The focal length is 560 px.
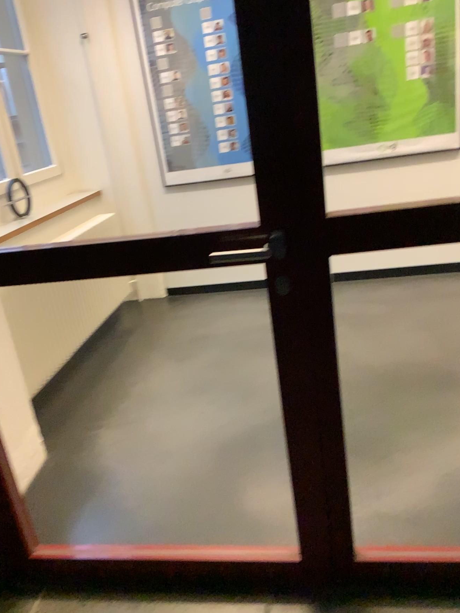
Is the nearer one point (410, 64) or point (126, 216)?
point (410, 64)

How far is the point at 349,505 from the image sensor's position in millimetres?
1931

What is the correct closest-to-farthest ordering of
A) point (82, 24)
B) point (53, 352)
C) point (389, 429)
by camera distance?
point (389, 429), point (53, 352), point (82, 24)

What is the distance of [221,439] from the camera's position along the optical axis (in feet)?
8.01

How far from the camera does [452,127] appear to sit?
3581 mm

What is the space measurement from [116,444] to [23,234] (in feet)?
4.91

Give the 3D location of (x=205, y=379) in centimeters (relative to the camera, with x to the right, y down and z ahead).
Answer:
(-13, 39, 299)

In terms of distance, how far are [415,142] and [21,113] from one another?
272 centimetres

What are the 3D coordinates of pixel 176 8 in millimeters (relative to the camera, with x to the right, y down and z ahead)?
(-341, -1902, 3558)

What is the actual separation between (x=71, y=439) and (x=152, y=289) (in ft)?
6.43

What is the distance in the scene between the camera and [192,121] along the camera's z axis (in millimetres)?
3800

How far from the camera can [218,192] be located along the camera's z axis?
398 cm

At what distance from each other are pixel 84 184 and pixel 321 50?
6.09 ft

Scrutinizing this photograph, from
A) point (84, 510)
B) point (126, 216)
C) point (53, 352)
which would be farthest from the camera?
point (126, 216)

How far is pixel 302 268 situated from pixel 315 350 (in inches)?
8.5

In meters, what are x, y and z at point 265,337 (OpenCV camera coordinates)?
(0.22, 0.19, 3.39)

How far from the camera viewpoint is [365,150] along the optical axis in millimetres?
3696

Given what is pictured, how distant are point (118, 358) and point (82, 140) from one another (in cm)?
163

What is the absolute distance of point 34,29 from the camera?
3717mm

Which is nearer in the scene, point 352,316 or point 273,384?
point 273,384

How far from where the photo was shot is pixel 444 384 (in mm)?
2628

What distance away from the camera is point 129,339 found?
360 centimetres

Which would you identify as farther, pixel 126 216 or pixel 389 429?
pixel 126 216
